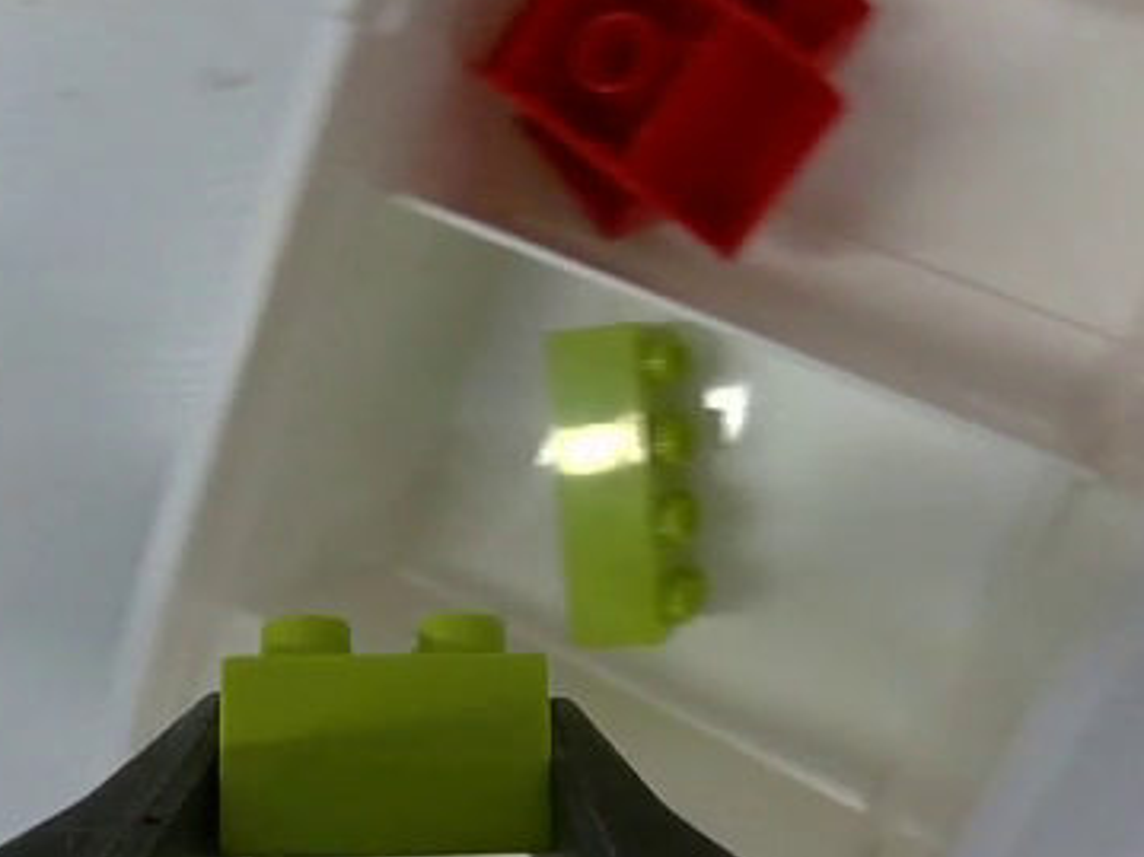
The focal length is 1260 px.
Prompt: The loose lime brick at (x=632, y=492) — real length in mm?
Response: 62 millimetres

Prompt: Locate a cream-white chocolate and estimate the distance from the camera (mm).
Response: I can't spot any cream-white chocolate.

